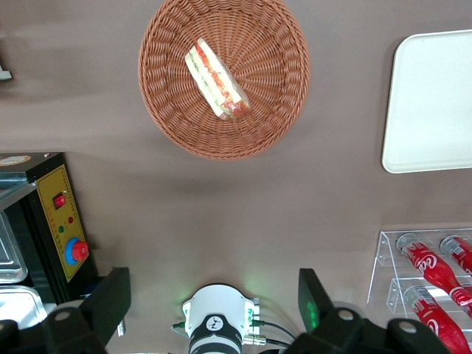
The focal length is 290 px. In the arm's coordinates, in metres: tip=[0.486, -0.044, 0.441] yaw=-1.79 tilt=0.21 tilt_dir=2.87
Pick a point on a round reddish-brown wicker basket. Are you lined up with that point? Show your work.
Round reddish-brown wicker basket: pixel (169, 110)
Going straight down, the gripper lands at: (232, 128)
Error right in the image ≈ -0.117 m
Error up in the image ≈ 0.036 m
Image right, in the arm's axes = (cos(yaw), sin(yaw)) = (cos(-1.79), sin(-1.79)) = (-0.217, -0.976)
Image up, in the arm's axes = (-sin(yaw), cos(yaw)) = (0.976, -0.217)
Move = error right × image right + error up × image up = -0.117 × (-0.217, -0.976) + 0.036 × (0.976, -0.217) = (0.061, 0.106) m
Goal = tip + move = (0.486, -0.044) + (0.061, 0.106) = (0.547, 0.062) m
Length of the move = √(0.061² + 0.106²) = 0.122 m
Lined up (within 0.02 m)? 0.122 ≥ 0.02, so no
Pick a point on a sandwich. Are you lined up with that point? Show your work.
Sandwich: pixel (216, 81)
Going straight down, the gripper lands at: (232, 128)
Error right in the image ≈ -0.022 m
Error up in the image ≈ 0.090 m
Image right, in the arm's axes = (cos(yaw), sin(yaw)) = (cos(-1.79), sin(-1.79)) = (-0.217, -0.976)
Image up, in the arm's axes = (-sin(yaw), cos(yaw)) = (0.976, -0.217)
Move = error right × image right + error up × image up = -0.022 × (-0.217, -0.976) + 0.090 × (0.976, -0.217) = (0.093, 0.002) m
Goal = tip + move = (0.486, -0.044) + (0.093, 0.002) = (0.579, -0.042) m
Length of the move = √(0.093² + 0.002²) = 0.093 m
Lined up (within 0.02 m)? 0.093 ≥ 0.02, so no
